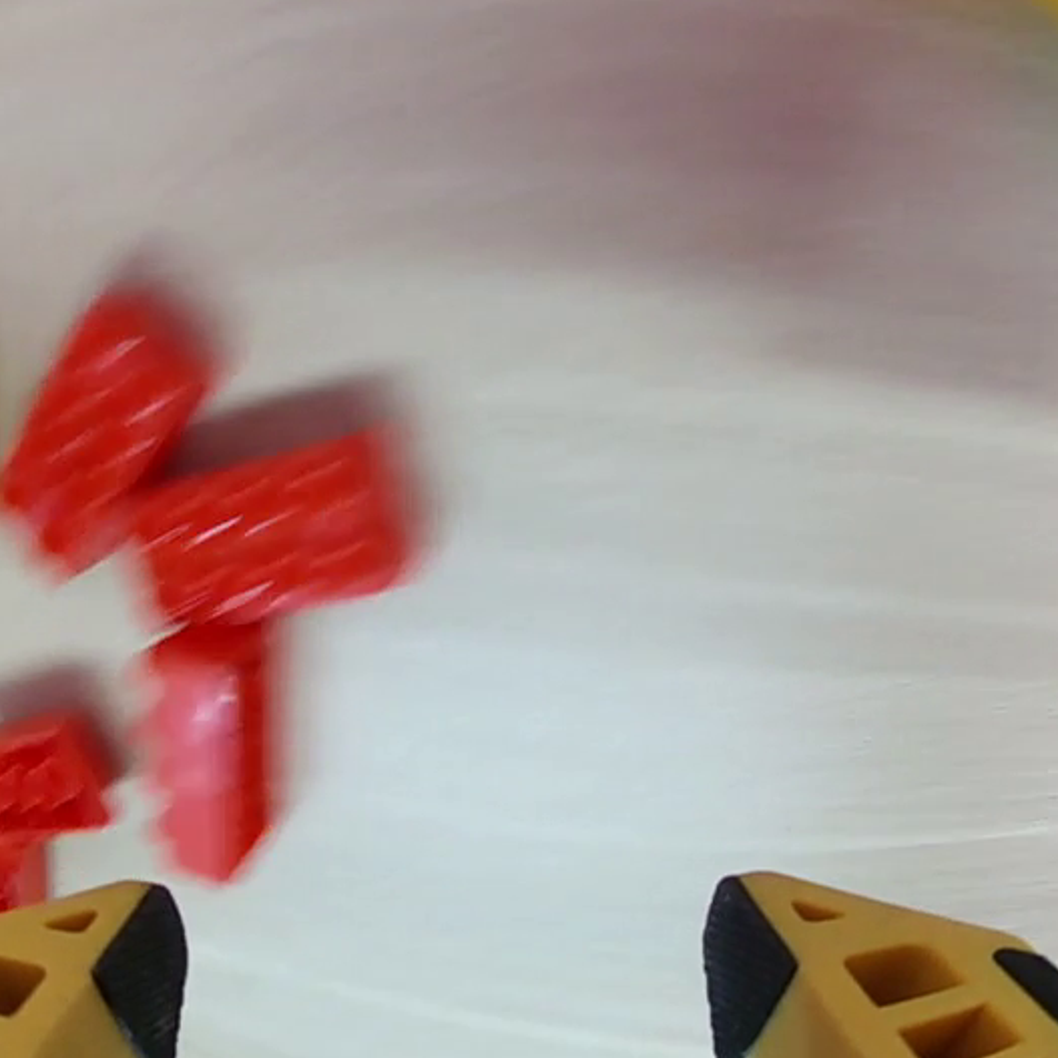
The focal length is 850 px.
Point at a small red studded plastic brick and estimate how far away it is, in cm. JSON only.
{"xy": [292, 533], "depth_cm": 16.9}
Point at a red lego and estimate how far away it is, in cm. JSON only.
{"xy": [129, 380], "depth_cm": 17.2}
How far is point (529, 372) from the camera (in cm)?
16.8
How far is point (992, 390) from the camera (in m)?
0.142
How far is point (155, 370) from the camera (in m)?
0.172
